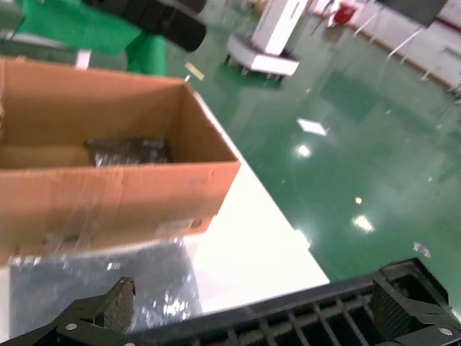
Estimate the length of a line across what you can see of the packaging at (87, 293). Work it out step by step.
Physical size: about 23.5 cm
Endpoints: (10, 303), (196, 280)
Apparent size = sqrt((196 - 10)^2 + (303 - 280)^2) = 187 px
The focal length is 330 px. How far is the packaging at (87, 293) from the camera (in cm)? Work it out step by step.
Distance from the camera = focal length * physical size / apparent size = 330 * 23.5 / 187 = 41.5 cm
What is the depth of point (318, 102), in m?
3.44
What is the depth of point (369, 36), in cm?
680.1
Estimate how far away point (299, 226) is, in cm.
181.6
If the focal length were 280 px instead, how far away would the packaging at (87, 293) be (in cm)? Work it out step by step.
Distance from the camera = focal length * physical size / apparent size = 280 * 23.5 / 187 = 35.2 cm
